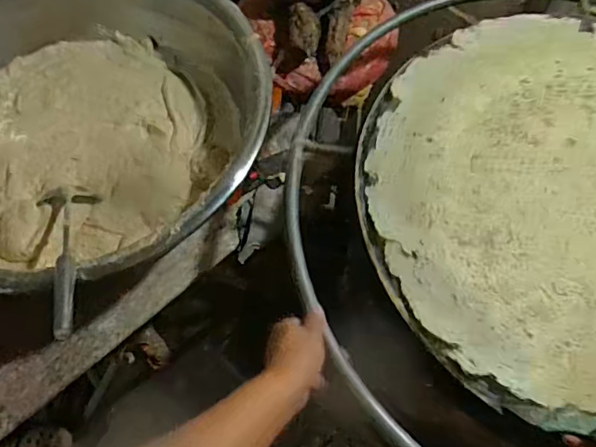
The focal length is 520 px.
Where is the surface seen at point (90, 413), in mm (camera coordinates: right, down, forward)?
(-508, 465, 1281)

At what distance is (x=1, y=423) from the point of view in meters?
0.711

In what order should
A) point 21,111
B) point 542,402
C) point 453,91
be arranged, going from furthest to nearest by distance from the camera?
point 21,111
point 453,91
point 542,402

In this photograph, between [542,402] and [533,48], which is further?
[533,48]

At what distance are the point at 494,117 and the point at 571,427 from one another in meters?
0.400

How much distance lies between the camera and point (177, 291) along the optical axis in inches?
31.92

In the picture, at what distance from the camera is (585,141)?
26.98 inches

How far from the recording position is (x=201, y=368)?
1389 millimetres

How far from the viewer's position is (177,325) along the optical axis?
1379mm

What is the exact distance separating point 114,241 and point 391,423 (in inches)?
18.14

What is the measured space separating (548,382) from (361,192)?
29.2cm

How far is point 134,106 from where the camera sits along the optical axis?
2.959ft

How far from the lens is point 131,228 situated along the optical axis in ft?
2.539

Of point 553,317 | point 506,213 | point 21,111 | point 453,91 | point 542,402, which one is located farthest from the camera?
point 21,111

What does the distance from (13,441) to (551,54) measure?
1.325 m

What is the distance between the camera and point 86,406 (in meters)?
1.277

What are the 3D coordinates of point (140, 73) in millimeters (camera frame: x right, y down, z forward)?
(-286, -273, 943)

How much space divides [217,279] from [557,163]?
3.077 ft

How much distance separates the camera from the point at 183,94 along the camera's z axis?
3.020 feet

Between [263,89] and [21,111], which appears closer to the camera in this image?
[263,89]

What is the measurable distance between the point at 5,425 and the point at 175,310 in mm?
670

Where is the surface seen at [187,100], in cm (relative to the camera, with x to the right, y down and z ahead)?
(-19.5, -21.7, 91.3)

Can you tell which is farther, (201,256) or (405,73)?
(201,256)
